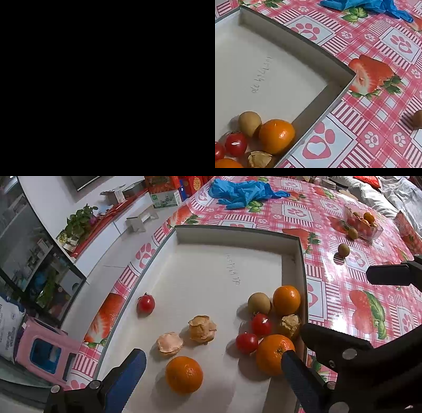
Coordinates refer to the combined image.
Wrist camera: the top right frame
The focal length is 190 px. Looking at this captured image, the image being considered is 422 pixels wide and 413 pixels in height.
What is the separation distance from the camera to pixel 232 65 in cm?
23.2

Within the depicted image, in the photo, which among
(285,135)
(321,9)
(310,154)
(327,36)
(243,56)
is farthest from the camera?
(321,9)

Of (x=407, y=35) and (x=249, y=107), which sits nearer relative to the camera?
(x=249, y=107)

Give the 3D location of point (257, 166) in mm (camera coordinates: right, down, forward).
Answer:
(-54, 73, 146)

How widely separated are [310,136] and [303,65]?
9.6 cm

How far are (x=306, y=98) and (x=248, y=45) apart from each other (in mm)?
118

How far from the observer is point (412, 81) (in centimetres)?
27.0

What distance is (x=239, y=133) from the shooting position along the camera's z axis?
166mm

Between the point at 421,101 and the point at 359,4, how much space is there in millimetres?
216

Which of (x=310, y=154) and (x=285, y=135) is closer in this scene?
(x=285, y=135)

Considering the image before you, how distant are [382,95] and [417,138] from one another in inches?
3.03

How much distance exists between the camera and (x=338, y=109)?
22.2 centimetres

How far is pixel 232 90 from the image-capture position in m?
0.211

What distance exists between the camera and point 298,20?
1.017 feet

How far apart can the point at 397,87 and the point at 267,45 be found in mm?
196

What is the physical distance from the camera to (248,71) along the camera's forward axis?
0.751ft

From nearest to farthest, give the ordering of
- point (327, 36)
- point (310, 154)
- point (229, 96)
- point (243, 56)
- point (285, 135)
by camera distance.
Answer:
point (285, 135) → point (310, 154) → point (229, 96) → point (243, 56) → point (327, 36)

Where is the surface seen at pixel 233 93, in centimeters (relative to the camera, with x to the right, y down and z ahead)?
(-10.2, 0.9, 20.8)

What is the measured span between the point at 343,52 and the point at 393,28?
0.148m

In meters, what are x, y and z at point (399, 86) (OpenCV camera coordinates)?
(0.119, 0.000, 0.258)

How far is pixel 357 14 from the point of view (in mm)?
348

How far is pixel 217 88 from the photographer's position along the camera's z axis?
0.687 ft

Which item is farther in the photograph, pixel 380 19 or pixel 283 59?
pixel 380 19
